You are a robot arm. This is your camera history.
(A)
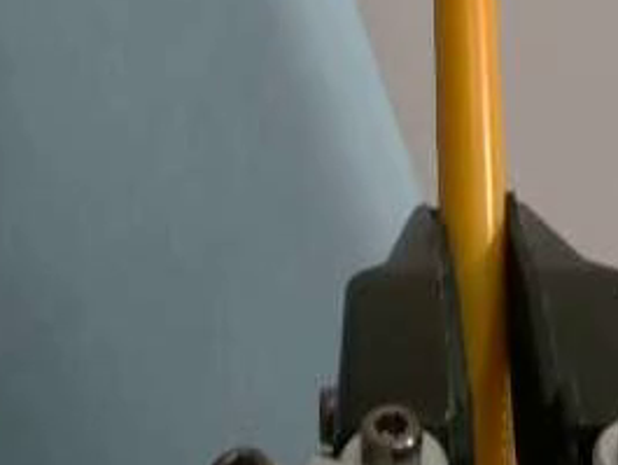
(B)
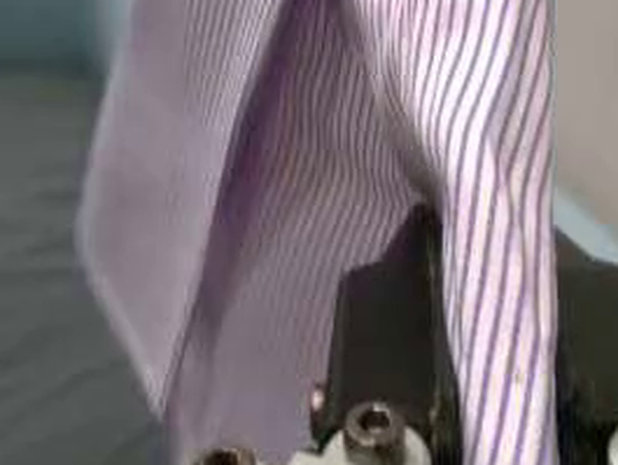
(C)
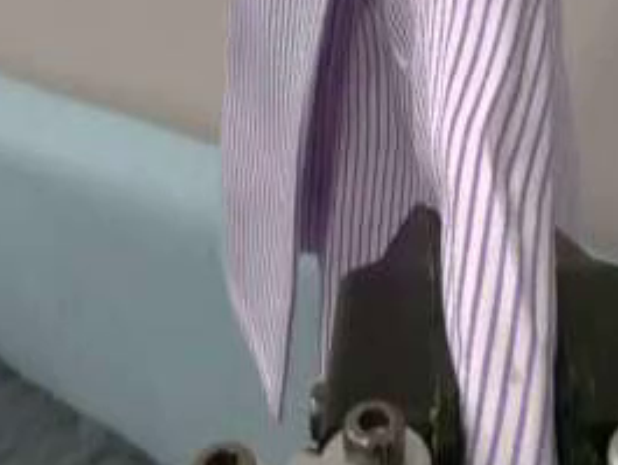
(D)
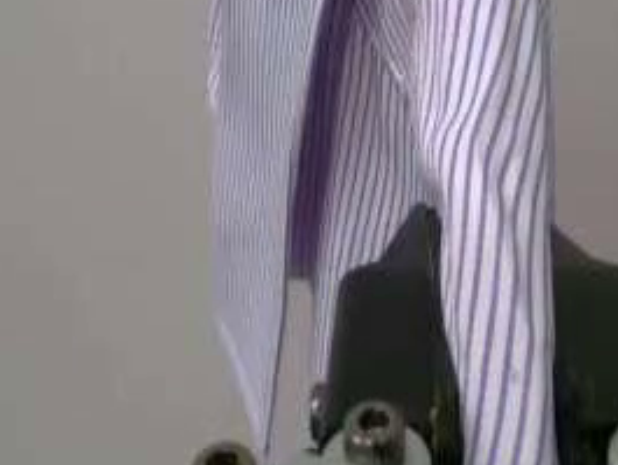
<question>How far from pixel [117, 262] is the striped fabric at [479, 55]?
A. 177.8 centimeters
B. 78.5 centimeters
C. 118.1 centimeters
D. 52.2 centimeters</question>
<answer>D</answer>
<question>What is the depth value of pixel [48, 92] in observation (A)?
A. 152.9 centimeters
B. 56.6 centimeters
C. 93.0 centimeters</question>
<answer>B</answer>
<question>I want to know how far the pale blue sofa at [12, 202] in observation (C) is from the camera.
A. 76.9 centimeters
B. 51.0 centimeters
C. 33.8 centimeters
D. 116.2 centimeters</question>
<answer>D</answer>
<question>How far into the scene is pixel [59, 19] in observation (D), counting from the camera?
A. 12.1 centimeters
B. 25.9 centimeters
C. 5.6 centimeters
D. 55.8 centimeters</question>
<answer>D</answer>
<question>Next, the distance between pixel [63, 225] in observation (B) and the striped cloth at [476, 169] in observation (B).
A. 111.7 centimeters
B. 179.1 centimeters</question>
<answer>A</answer>
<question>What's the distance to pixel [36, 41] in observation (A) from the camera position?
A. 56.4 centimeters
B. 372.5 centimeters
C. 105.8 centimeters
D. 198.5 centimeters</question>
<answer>A</answer>
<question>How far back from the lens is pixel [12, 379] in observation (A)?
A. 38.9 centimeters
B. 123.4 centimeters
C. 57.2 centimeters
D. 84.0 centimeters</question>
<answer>C</answer>
